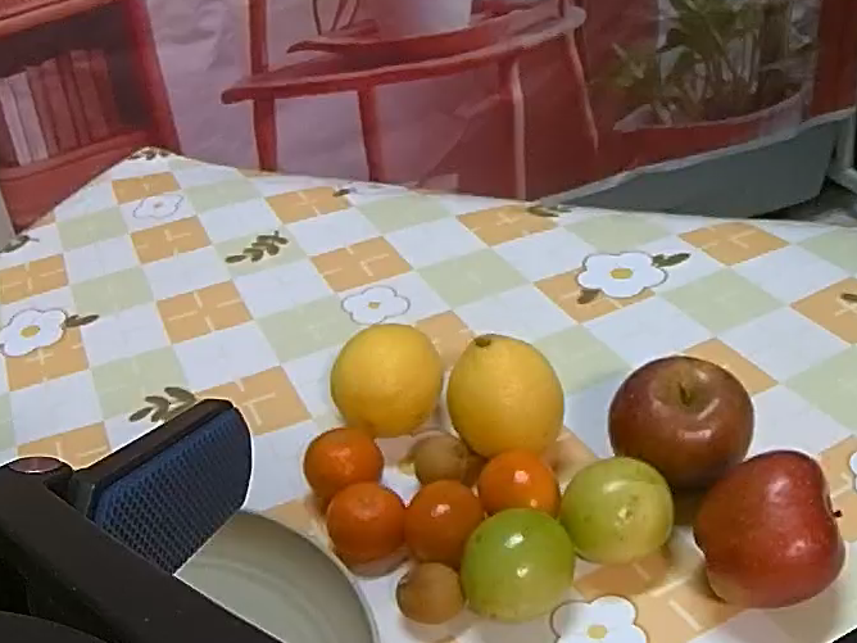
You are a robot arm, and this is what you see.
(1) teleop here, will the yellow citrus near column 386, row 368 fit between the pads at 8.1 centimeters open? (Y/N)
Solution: Y
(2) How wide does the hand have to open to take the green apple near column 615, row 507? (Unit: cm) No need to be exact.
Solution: Best guess: 5 centimeters.
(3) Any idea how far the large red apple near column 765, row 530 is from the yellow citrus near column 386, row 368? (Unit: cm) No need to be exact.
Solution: The distance is about 20 centimeters.
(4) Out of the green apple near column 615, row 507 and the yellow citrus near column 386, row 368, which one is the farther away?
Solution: It would be the yellow citrus.
